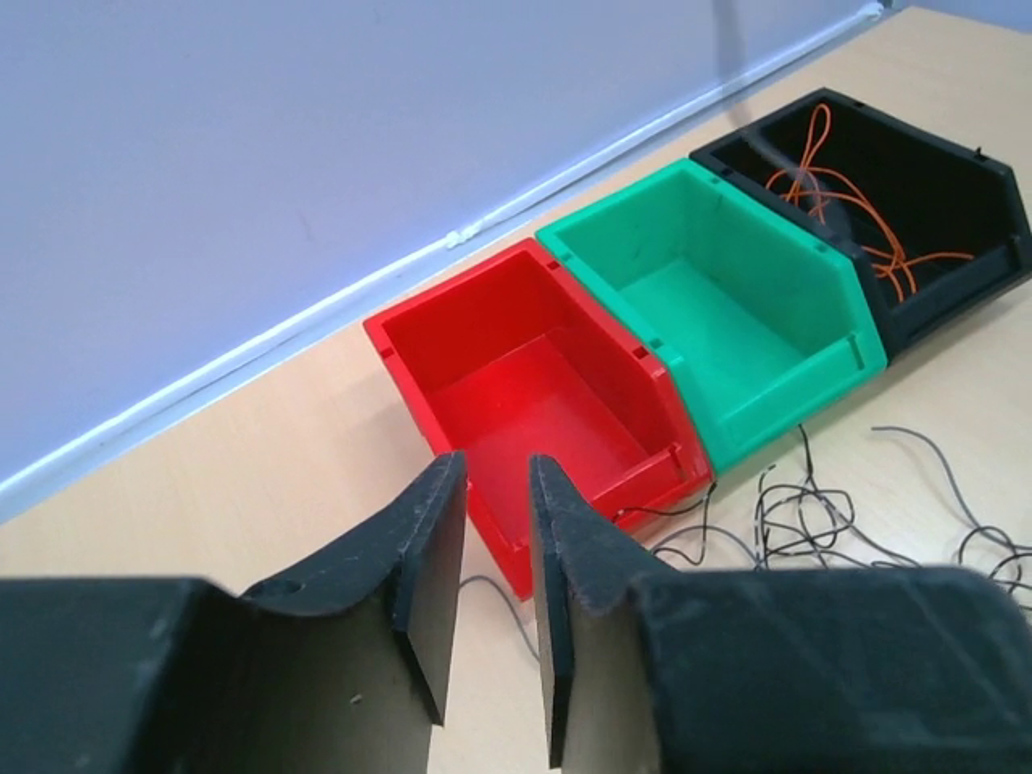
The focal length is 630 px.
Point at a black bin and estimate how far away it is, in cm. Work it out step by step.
Position in the image: (940, 194)
Opposite edges: (791, 103), (985, 299)
Span in pixels = √((985 − 791)² + (299 − 103)²) = 276 px
True span ≈ 17.9 cm
Distance = focal length × true span / span in pixels = 630 × 17.9 / 276 = 40.9 cm
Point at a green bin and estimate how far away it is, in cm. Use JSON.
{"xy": [753, 313], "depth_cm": 41.9}
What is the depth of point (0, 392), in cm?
42.8
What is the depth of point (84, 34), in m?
0.33
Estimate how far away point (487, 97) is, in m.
0.49
